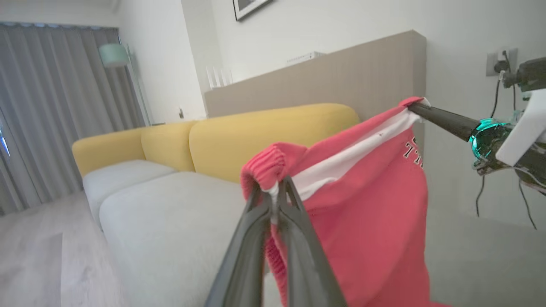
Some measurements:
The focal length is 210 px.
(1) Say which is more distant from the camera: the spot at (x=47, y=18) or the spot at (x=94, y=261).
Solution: the spot at (x=47, y=18)
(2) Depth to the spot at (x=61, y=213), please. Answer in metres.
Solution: 1.92 metres
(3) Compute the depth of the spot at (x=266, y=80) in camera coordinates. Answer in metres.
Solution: 1.22 metres
